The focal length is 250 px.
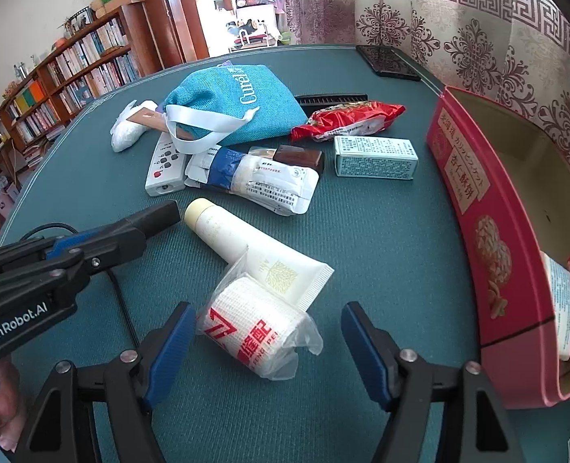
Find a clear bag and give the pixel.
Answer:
[253, 325]

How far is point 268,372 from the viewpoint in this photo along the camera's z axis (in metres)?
0.09

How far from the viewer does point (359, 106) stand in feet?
0.69

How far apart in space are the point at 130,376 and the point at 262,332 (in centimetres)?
5.5

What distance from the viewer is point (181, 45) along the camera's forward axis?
1.11m

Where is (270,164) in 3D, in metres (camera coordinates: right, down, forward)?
(-0.010, -0.045, 0.161)

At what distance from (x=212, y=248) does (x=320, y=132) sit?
5.12 inches

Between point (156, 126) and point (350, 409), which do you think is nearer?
point (350, 409)

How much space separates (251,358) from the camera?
9.5cm

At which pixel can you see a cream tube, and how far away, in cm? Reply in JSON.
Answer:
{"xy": [240, 244], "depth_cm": 14.3}

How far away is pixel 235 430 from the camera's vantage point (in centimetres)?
9.6

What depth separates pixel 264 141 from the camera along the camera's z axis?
8.63 inches

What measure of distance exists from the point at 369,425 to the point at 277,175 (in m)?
0.16

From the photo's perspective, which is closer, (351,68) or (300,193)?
(300,193)

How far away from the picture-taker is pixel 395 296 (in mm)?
133

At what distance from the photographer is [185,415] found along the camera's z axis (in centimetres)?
10.0

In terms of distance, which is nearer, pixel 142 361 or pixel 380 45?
pixel 142 361

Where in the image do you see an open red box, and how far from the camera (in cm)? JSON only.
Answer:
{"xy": [475, 191], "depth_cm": 12.9}

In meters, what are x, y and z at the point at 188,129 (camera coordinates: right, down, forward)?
(-0.067, -0.073, 0.156)

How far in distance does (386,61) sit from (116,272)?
484 millimetres
